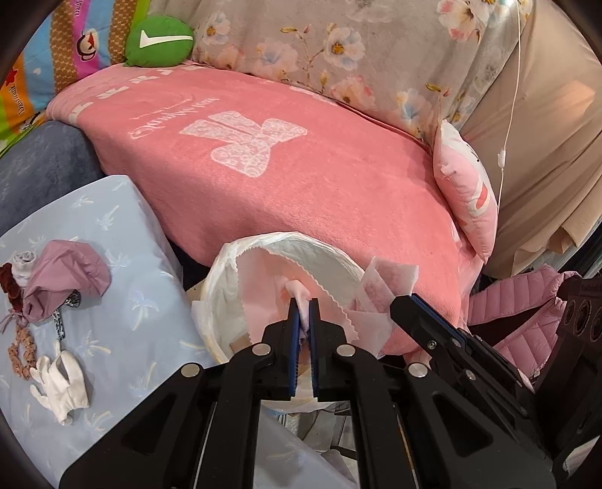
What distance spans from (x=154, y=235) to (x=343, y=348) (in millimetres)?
341

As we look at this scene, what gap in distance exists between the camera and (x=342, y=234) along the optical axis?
14.28 inches

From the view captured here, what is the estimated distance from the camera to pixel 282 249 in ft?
1.22

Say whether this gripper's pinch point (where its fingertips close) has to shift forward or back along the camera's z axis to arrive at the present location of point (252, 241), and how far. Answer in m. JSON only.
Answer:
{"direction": "forward", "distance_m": 0.192}

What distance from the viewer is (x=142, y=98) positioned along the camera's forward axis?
0.43 metres

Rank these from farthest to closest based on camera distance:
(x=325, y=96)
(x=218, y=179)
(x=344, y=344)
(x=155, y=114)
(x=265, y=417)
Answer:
1. (x=325, y=96)
2. (x=155, y=114)
3. (x=218, y=179)
4. (x=265, y=417)
5. (x=344, y=344)

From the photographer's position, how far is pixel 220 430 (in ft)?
0.14

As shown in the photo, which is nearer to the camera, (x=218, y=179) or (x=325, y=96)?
(x=218, y=179)

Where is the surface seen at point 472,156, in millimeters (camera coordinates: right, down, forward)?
(517, -278, 543)

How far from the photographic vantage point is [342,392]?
6.4 centimetres

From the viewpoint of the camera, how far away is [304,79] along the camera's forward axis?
0.76m

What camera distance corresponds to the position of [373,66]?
62.1 cm

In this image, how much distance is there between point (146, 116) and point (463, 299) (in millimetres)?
1157

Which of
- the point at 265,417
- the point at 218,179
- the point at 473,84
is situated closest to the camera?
the point at 265,417

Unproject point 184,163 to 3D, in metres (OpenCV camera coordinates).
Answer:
(-0.213, -0.144, 0.346)

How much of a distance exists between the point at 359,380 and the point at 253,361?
0.119 feet

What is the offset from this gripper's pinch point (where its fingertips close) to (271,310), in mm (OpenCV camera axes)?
(-20, 4, 3)

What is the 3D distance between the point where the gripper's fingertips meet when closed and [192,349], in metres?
0.18

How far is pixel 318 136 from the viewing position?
21.36 inches

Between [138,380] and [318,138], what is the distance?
59.3 centimetres

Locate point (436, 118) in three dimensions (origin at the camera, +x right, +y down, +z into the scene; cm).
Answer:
(47.9, -47.0, 66.0)

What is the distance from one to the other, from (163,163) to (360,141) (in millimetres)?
513

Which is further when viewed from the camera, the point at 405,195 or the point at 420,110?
the point at 420,110

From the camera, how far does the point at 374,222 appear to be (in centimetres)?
40.9

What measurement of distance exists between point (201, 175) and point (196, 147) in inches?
2.71

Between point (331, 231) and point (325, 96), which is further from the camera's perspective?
point (325, 96)

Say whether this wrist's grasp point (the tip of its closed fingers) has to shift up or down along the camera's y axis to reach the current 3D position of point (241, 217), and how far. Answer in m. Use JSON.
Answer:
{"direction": "up", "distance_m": 0.082}
